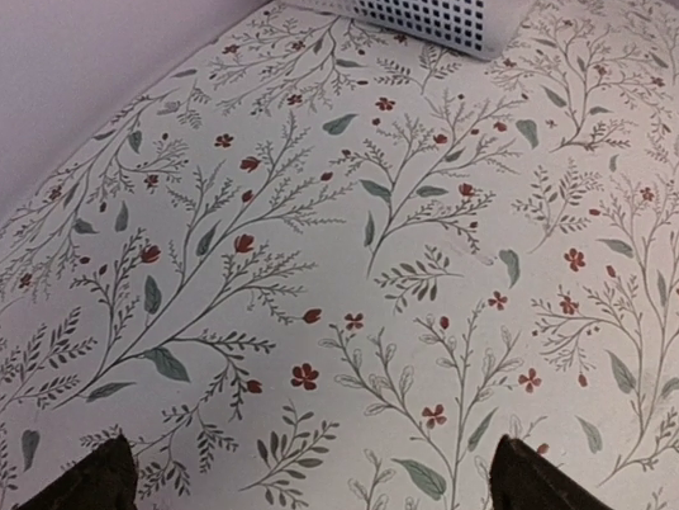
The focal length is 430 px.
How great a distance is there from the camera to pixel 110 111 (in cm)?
39.7

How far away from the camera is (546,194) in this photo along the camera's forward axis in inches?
11.77

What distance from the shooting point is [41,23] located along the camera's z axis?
28.5 centimetres

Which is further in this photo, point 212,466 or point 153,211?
point 153,211

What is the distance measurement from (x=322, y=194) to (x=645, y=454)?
0.286 m

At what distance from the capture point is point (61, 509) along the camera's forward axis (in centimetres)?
5.8

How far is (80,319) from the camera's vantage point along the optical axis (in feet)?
0.919

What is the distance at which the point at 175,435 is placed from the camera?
0.775 feet

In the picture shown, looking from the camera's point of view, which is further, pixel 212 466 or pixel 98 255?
pixel 98 255

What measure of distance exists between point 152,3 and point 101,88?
105 mm

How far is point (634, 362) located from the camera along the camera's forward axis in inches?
9.14

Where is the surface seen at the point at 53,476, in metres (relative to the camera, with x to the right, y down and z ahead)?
(-0.191, 0.152, 0.222)

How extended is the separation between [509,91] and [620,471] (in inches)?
12.46

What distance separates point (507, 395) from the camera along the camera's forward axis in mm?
234

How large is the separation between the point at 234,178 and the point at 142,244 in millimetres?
89

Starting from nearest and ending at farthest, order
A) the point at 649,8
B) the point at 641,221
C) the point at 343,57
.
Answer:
the point at 641,221
the point at 343,57
the point at 649,8

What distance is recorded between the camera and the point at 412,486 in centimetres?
21.4

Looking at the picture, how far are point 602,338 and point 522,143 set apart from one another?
16.6cm

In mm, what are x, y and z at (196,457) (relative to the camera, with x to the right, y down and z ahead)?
(-83, 121, 229)

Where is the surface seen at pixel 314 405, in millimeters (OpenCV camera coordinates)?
(-14, 87, 241)

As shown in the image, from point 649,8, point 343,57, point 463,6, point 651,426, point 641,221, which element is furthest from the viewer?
point 649,8

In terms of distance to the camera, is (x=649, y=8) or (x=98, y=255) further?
(x=649, y=8)

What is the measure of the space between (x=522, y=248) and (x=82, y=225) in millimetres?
347
